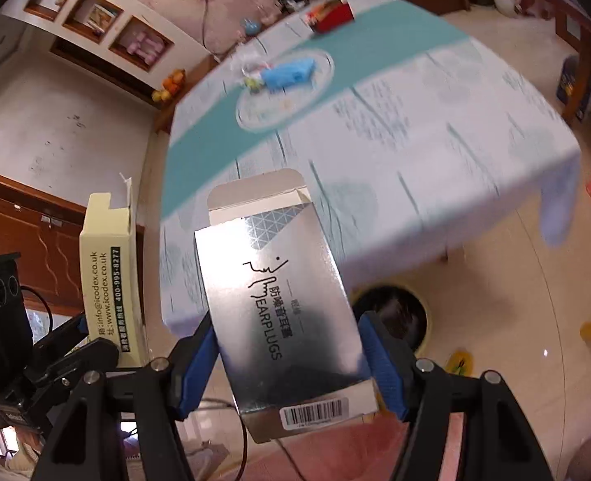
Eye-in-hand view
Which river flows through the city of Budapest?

The Danube flows through Budapest.

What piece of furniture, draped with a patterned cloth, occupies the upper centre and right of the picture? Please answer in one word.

Table

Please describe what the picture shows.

A black and blue gripper holds a silver box in an indoor room with a cloth-covered table, a pale tiled floor and wooden furniture.

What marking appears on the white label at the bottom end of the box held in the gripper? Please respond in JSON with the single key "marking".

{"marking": "barcode"}

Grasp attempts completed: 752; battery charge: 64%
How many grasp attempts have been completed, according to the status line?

752 grasp attempts

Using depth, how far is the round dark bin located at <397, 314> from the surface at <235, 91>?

Approximately 73.8 centimetres.

